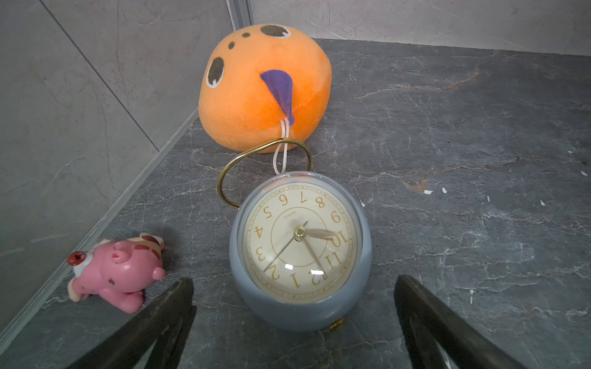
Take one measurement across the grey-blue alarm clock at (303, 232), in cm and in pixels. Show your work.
Actual size ≈ 8.0 cm
Endpoints: (229, 246), (367, 222)
Apparent size = √((367 - 229)² + (246 - 222)²) = 140 px
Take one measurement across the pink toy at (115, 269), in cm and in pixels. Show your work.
Actual size ≈ 4.2 cm
Endpoints: (115, 241), (117, 307)
Apparent size = √((117 - 115)² + (307 - 241)²) = 66 px
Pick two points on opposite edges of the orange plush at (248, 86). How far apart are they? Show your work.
Actual size ≈ 10.4 cm
Endpoints: (202, 78), (328, 100)
Apparent size = √((328 - 202)² + (100 - 78)²) = 128 px
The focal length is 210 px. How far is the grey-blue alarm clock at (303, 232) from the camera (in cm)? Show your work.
Depth = focal length · actual size / apparent size = 210 · 8.0 / 140 = 12.0 cm
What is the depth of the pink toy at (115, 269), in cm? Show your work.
Depth = focal length · actual size / apparent size = 210 · 4.2 / 66 = 13.4 cm
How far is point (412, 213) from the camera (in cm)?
17.0
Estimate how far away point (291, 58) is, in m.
0.152
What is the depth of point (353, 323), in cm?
13.1
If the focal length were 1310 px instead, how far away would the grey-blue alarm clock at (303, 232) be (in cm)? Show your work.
Depth = focal length · actual size / apparent size = 1310 · 8.0 / 140 = 74.9 cm
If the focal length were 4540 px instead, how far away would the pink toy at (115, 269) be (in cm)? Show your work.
Depth = focal length · actual size / apparent size = 4540 · 4.2 / 66 = 288.9 cm
